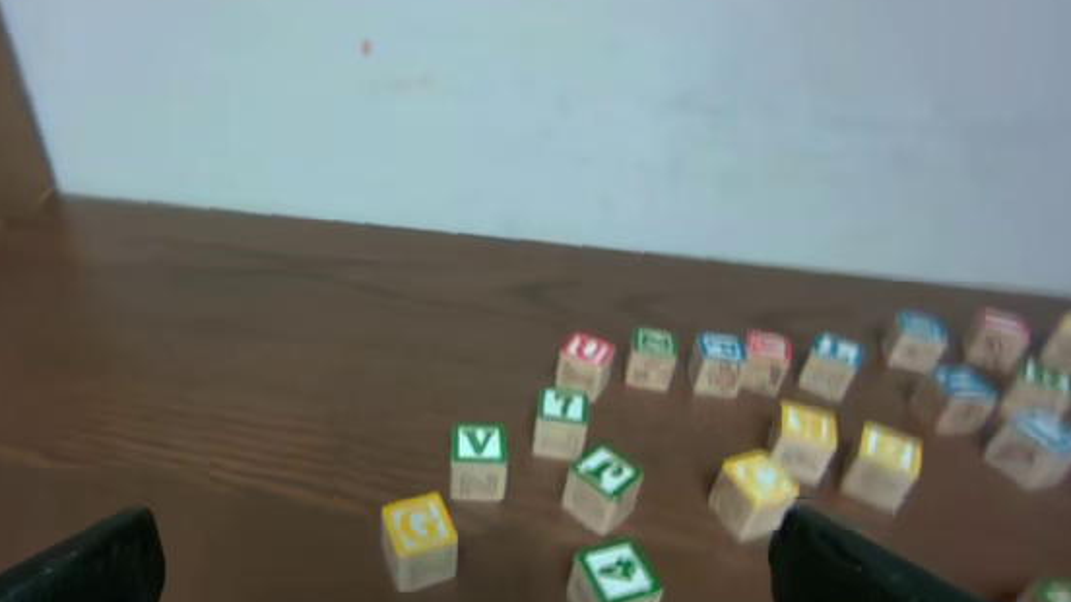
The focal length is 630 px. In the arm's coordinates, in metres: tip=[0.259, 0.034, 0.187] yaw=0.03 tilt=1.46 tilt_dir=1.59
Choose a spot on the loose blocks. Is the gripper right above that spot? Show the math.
Loose blocks: pixel (608, 490)
Going straight down, the gripper lands: below the image
Error right in the image ≈ 0.084 m
Error up in the image ≈ 0.164 m
Image right, in the arm's axes = (cos(yaw), sin(yaw)) = (cos(0.03), sin(0.03)) = (1.000, 0.030)
Image up, in the arm's axes = (-sin(yaw), cos(yaw)) = (-0.030, 1.000)
Move = error right · image right + error up · image up = 0.084 · (1.000, 0.030) + 0.164 · (-0.030, 1.000) = (0.079, 0.167) m
Target = tip + move = (0.259, 0.034) + (0.079, 0.167) = (0.338, 0.201) m
Distance to move = √(0.079² + 0.167²) = 0.185 m
Lined up (within 0.02 m)? 0.185 ≥ 0.02, so no
